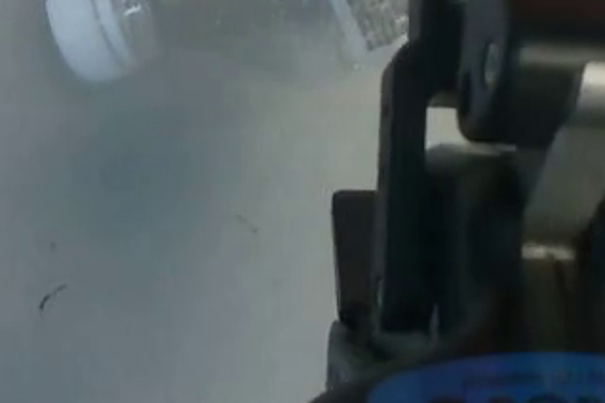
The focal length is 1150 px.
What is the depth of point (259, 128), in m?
0.37
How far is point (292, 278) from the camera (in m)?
0.41
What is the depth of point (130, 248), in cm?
39.8
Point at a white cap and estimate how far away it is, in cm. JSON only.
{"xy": [84, 18], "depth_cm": 29.4}
